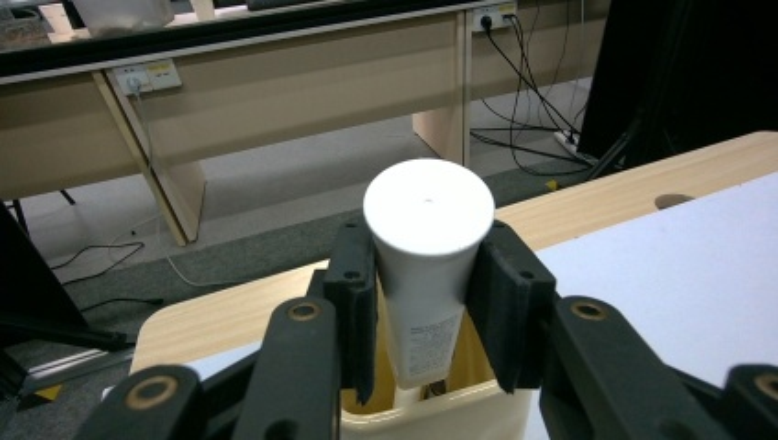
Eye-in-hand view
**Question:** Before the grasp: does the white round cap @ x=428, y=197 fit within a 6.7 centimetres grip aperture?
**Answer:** Yes

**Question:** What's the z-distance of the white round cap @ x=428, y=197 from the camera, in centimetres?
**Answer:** The white round cap @ x=428, y=197 sits about 9.1 centimetres away.

